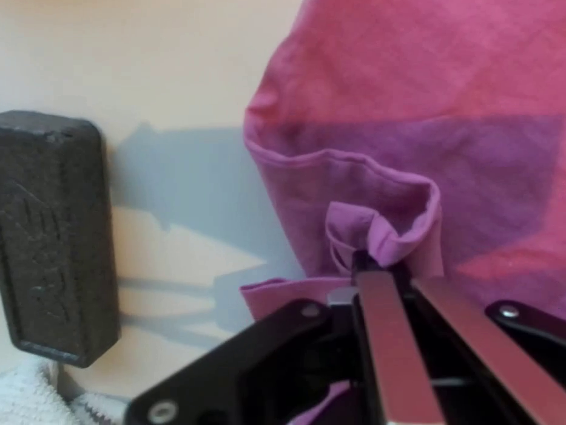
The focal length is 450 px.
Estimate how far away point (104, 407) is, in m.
0.277
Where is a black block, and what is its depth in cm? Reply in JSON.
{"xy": [36, 150], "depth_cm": 18.8}
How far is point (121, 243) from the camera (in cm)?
23.2
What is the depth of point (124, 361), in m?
0.267
